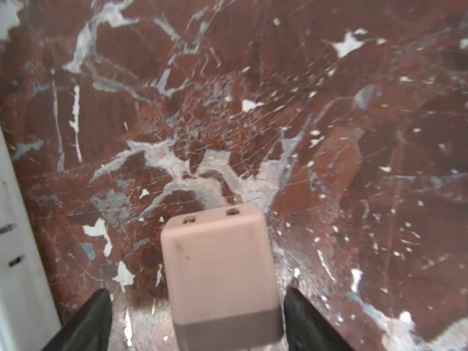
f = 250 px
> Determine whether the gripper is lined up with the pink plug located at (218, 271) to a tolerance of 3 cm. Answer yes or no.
Yes
